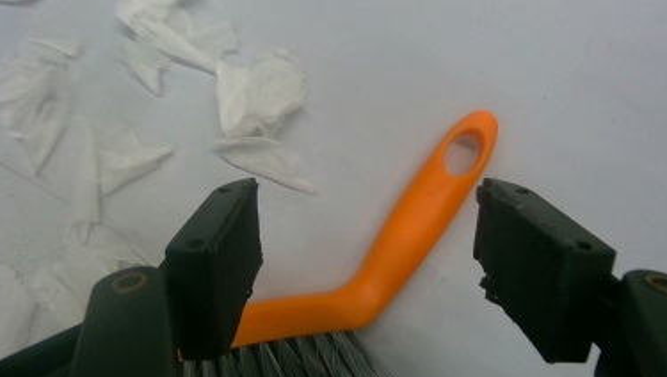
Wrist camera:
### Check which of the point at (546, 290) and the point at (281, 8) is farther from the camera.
the point at (281, 8)

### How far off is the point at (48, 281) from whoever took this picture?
about 18.7 centimeters

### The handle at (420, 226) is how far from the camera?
about 17.1 centimeters

